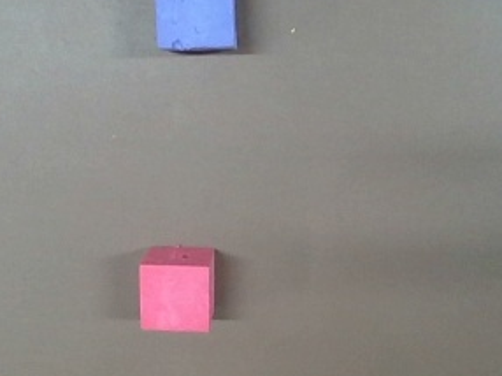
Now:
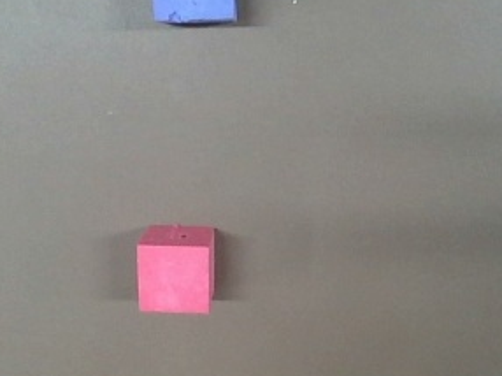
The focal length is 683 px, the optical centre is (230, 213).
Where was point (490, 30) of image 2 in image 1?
[481, 58]
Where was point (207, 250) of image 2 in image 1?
[208, 270]
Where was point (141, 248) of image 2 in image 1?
[143, 268]
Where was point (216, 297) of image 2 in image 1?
[216, 317]
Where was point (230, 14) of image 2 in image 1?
[231, 43]
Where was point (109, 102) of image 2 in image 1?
[114, 127]
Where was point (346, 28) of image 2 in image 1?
[343, 56]
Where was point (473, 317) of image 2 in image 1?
[468, 336]
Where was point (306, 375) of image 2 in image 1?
out of view
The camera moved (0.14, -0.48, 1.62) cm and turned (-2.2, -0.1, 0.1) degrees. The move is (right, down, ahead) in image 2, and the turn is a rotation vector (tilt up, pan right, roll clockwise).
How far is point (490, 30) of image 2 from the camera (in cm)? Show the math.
Same point in image 1: (481, 58)
Lens distortion: small
Without the rotation = (481, 58) rotated by (2.2, 0.1, -0.1) degrees = (484, 30)
Parallax in x = 484 − 490 = -6 px, too small to triangulate
Depth ≈ 56.4 cm
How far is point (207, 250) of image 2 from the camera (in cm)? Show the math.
Same point in image 1: (208, 270)
Lens distortion: small
Without the rotation = (208, 270) rotated by (2.2, 0.1, -0.1) degrees = (209, 244)
Parallax in y = 244 − 250 = -6 px, too small to triangulate
Depth ≈ 56.3 cm
